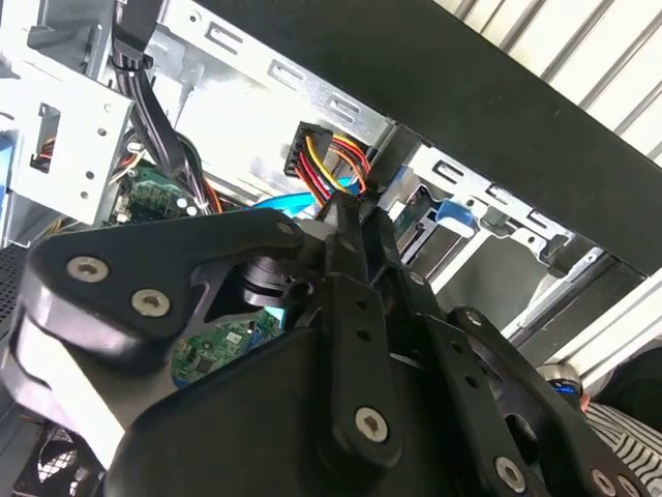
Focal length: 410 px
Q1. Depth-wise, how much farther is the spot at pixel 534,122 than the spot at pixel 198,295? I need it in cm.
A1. 5.0

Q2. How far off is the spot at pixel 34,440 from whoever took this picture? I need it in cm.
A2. 33.9

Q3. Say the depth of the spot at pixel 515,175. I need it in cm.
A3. 14.9

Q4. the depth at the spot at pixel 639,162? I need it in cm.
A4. 14.7

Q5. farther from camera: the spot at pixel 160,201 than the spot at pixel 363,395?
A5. Yep.

